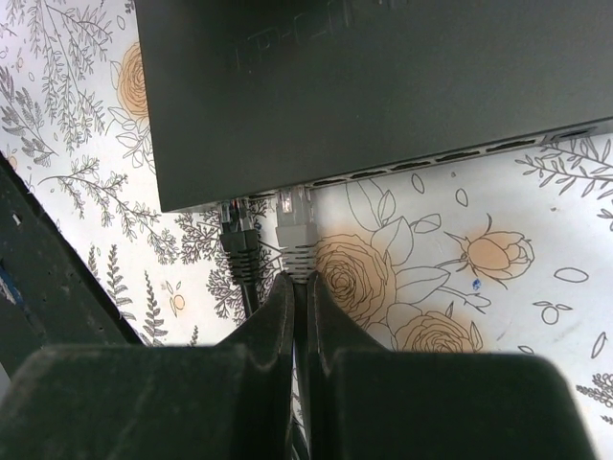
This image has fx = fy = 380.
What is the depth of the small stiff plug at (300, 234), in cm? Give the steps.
Physical size ≈ 1.5 cm
Endpoints: (277, 239), (316, 231)
Size in pixels = sqrt((316 - 277)^2 + (239 - 231)^2) = 40 px
Distance from the camera = focal length * physical size / size in pixels = 380 * 1.5 / 40 = 14.2 cm
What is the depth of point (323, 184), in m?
0.138
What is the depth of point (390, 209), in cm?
13.7
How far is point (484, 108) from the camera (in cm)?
9.9
